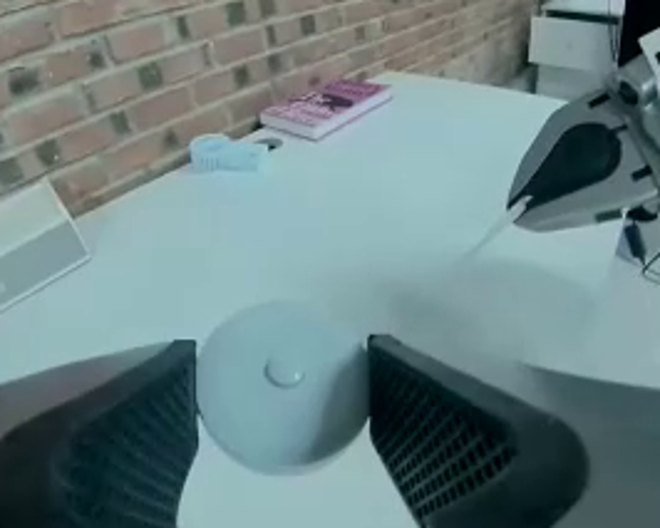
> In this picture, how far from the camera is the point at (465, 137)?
0.593 meters
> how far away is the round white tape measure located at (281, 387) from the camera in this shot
0.099 meters
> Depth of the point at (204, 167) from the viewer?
0.575 meters
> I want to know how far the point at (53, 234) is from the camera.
0.377 meters
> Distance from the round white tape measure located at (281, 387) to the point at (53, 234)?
0.422 meters
